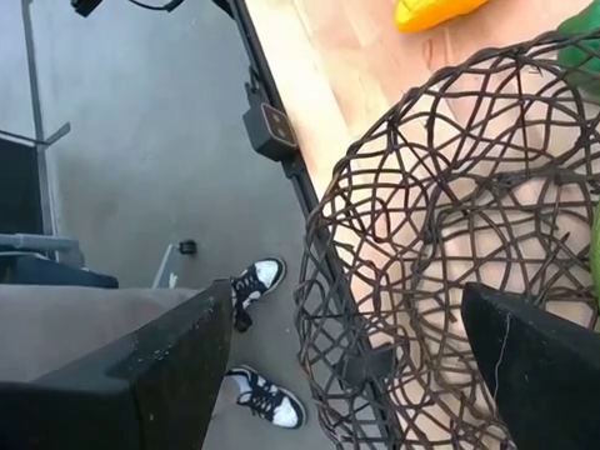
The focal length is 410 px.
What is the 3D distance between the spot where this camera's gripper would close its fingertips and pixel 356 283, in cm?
27.5

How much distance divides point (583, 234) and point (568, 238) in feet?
0.033

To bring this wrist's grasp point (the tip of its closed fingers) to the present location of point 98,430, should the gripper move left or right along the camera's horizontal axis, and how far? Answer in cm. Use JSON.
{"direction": "left", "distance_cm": 3.9}

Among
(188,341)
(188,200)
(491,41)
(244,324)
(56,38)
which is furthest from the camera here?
(56,38)

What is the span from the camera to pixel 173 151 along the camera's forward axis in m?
1.709

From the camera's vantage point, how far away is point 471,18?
14.25 inches

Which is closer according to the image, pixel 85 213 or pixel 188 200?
pixel 188 200

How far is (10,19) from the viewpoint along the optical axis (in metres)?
2.638

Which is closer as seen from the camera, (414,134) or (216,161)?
(414,134)

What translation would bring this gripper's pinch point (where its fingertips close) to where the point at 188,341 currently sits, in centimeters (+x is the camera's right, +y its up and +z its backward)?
(-3.5, -0.2, 3.4)

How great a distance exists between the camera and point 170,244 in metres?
1.637

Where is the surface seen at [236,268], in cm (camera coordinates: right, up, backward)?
(-22.3, -15.3, -145.2)

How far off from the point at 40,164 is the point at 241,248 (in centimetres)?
139.1

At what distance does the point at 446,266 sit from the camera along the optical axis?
34.0cm

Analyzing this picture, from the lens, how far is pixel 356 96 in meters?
0.410

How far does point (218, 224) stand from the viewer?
1525 millimetres

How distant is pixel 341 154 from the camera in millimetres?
410

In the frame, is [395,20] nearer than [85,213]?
Yes

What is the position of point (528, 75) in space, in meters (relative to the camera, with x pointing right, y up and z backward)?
(0.190, 0.124, -0.330)

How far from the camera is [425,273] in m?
0.349

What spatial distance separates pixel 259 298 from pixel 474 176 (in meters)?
1.128

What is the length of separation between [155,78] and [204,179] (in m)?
0.598

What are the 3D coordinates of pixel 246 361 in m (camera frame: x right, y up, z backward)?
(-0.178, -0.461, -1.370)

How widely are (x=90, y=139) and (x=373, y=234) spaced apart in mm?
2047

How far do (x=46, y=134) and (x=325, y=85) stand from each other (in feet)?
7.568

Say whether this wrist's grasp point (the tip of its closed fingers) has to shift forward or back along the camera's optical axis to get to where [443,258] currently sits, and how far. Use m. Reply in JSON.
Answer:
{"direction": "forward", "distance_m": 0.232}

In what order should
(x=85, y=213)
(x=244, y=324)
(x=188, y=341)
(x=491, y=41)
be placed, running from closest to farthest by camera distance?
(x=188, y=341), (x=491, y=41), (x=244, y=324), (x=85, y=213)
